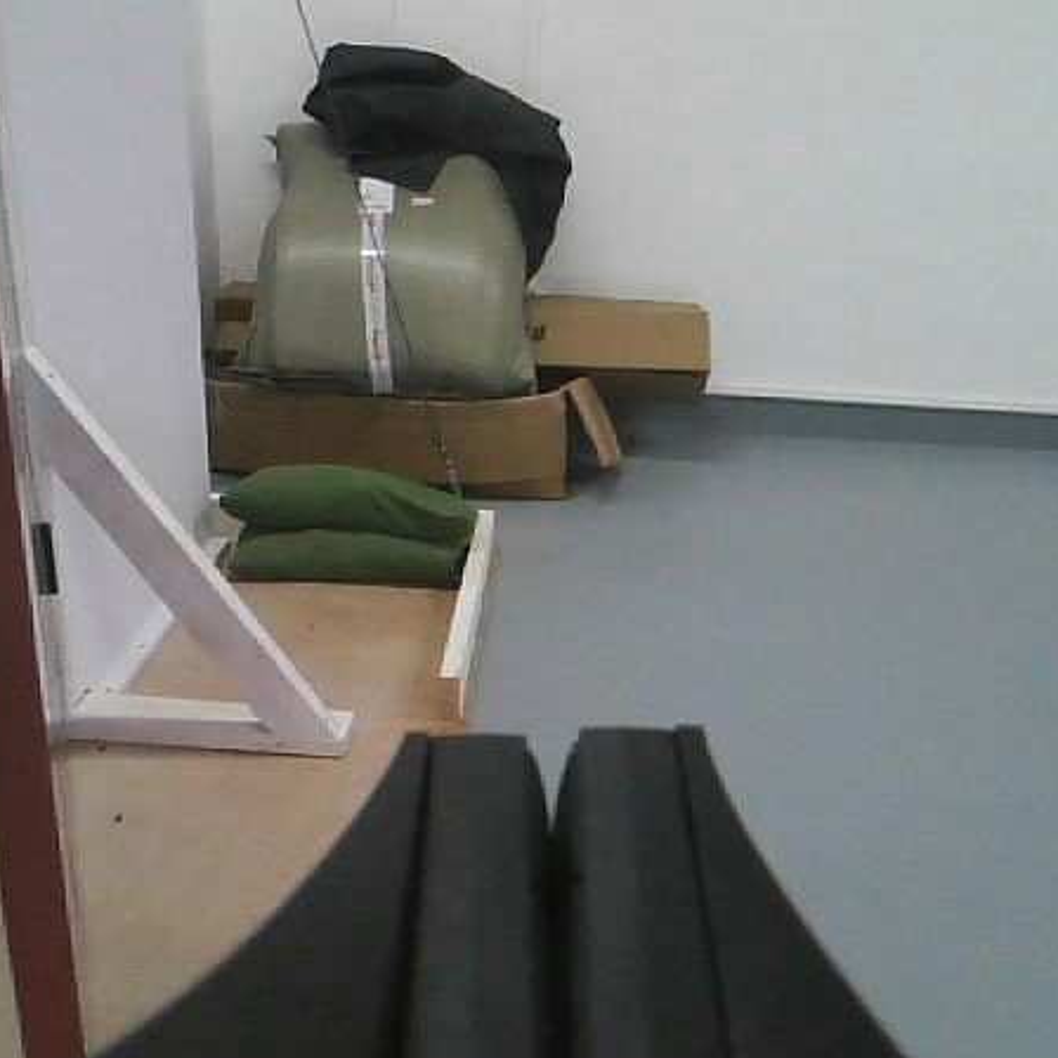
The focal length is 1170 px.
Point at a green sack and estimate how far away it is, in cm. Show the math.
Location: (286, 497)
Edge pixels: (229, 488), (475, 514)
Span in pixels = √((475 − 229)² + (514 − 488)²) = 247 px
Real span ≈ 45.3 cm
Depth = focal length × real span ÷ span in pixels = 1170 × 45.3 ÷ 247 = 214.6 cm
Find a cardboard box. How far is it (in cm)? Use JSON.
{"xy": [508, 442], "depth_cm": 256.2}
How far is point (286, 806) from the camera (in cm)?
156.9
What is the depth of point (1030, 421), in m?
3.106
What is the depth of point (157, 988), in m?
1.240
